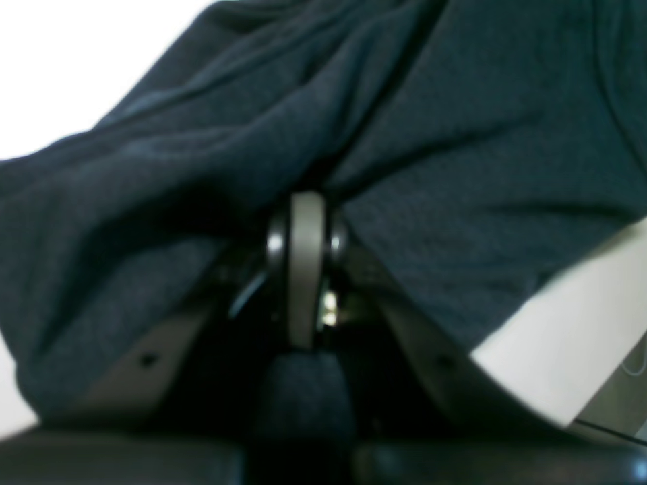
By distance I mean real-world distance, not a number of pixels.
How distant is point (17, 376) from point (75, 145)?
6.5 centimetres

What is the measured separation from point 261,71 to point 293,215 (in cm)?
5.3

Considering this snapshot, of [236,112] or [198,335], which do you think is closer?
[198,335]

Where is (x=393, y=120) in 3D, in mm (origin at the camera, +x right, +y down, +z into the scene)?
(24, -42, 129)

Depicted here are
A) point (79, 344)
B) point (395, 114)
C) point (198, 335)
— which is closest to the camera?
point (198, 335)

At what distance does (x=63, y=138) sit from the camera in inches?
3.92

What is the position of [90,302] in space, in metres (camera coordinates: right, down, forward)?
(-0.064, 0.016, 0.096)

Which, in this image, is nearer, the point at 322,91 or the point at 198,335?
the point at 198,335

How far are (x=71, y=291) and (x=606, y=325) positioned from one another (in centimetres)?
20.7

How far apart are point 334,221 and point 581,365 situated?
0.137 meters

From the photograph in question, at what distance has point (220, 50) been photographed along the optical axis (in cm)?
11.5

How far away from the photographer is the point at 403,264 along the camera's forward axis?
12.6 centimetres

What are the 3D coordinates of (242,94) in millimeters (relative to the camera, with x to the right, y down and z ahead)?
(-25, -46, 114)

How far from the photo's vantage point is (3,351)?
0.091 m

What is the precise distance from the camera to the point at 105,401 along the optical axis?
0.052 m

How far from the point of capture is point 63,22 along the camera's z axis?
105 millimetres

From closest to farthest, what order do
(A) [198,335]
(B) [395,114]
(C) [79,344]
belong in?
1. (A) [198,335]
2. (C) [79,344]
3. (B) [395,114]

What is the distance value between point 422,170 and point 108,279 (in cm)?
11.0

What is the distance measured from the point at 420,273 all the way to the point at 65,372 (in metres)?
0.110

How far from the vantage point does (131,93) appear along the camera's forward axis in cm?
10.7

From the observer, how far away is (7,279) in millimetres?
90

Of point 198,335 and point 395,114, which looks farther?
point 395,114

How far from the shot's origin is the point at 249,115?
114mm
